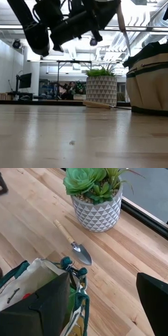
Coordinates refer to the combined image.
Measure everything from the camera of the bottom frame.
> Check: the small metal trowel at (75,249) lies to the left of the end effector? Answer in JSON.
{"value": true}
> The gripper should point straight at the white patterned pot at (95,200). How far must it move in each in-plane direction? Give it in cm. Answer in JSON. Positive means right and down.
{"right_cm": -0.1, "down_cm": -4.4}
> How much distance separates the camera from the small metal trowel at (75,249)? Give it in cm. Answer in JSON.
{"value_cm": 43.4}
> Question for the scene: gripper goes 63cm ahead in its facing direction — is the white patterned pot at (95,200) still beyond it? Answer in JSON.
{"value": false}
